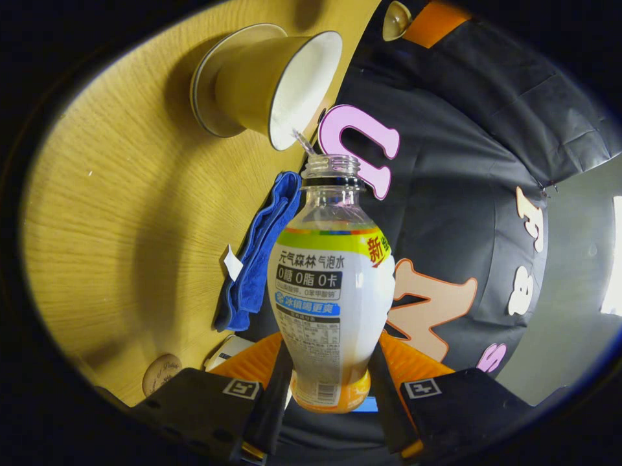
Which is the more distant of the surface at (489, 250) and the surface at (221, 372)?
=> the surface at (489, 250)
Tell which is farther away: the surface at (178, 204) or the surface at (199, 235).
=> the surface at (199, 235)
What's the depth to the surface at (368, 265)?
=> 7.5cm
Can you estimate how far the surface at (489, 250) is from the surface at (178, 204)?
=> 91.7cm
Estimate depth: the surface at (210, 177).
=> 18.2cm
From the camera, how far is the surface at (177, 292)?
=> 18.5cm
Q: distance between the surface at (177, 292) and the surface at (210, 177)?
=> 14.2cm
Tell me how far it is between the surface at (221, 372) and the surface at (199, 235).
=> 17.0cm
